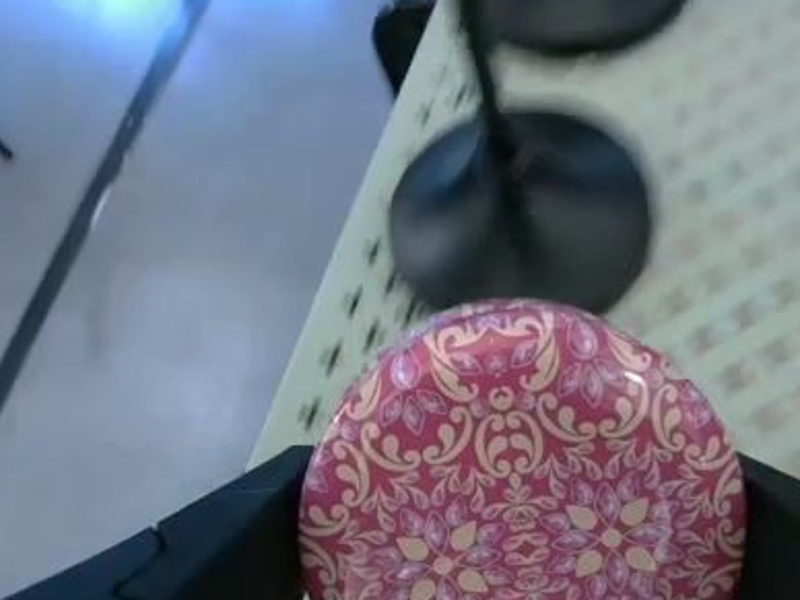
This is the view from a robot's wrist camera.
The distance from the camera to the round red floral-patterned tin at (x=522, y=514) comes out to 8.6 cm.
